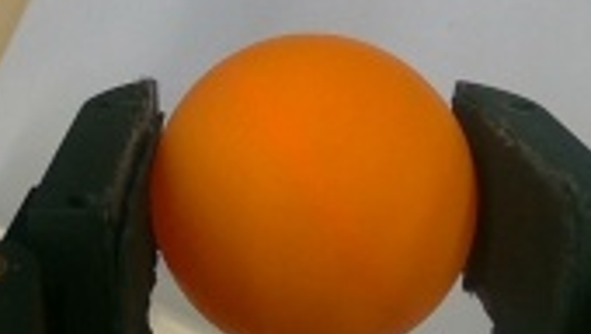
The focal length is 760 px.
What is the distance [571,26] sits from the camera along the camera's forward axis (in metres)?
0.367

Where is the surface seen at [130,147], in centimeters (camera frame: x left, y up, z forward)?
(1.9, 0.2, 8.6)

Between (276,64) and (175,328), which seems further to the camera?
(175,328)

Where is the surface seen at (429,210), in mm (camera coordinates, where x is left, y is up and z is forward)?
(-15, -5, 87)

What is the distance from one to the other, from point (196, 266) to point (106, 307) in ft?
0.051

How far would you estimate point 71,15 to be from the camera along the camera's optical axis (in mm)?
433

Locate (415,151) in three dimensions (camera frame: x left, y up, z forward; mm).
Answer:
(-14, 2, 88)

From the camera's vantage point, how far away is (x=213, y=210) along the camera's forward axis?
3.41 inches

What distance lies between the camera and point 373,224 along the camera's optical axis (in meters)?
0.084

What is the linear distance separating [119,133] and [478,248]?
0.046 m

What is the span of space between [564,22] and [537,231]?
314 mm

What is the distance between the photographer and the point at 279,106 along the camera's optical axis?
0.288ft

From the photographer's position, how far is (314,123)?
0.283 feet

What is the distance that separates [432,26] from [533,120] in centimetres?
29.9

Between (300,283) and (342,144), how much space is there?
0.053 feet

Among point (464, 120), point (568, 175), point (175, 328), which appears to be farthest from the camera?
point (175, 328)

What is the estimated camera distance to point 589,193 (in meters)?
0.077

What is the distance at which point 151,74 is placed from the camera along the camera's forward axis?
413 mm

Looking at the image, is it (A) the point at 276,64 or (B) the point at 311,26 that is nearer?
(A) the point at 276,64

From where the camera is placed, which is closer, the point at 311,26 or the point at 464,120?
the point at 464,120

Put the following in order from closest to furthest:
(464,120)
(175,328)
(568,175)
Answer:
(568,175) → (464,120) → (175,328)

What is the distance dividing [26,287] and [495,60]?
33.5cm

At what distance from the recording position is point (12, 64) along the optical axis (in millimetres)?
436
